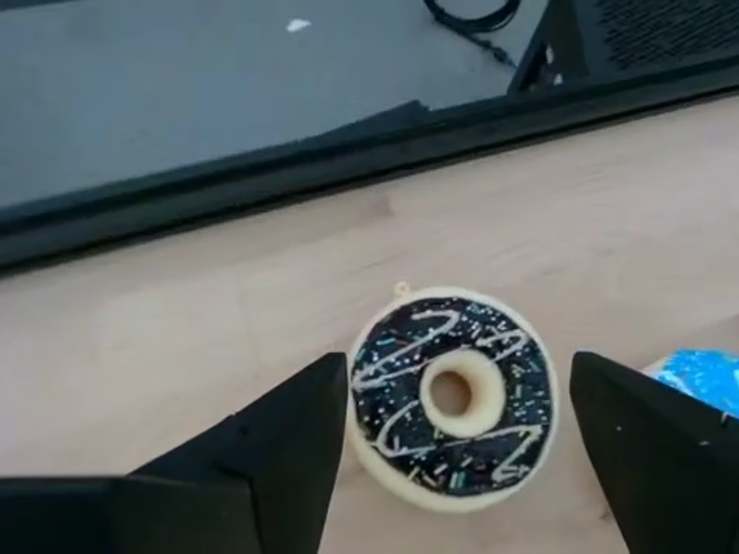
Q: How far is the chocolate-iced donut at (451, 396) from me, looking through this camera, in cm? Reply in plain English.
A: The image puts the chocolate-iced donut at (451, 396) at a depth of 18.4 centimeters.
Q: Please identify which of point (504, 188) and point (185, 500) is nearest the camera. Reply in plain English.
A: Between point (504, 188) and point (185, 500), the one closer to the camera is point (185, 500).
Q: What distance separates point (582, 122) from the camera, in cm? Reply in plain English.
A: The distance between the camera and point (582, 122) comes out to 24.8 centimeters.
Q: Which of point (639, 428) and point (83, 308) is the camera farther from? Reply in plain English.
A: Of point (639, 428) and point (83, 308), the one with the larger depth is point (83, 308).
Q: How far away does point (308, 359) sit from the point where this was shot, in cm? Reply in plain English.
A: In this image, the depth of point (308, 359) is roughly 20.9 centimeters.
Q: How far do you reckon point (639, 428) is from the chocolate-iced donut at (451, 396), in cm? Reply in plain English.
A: From point (639, 428) to the chocolate-iced donut at (451, 396) it is 11.0 centimeters.
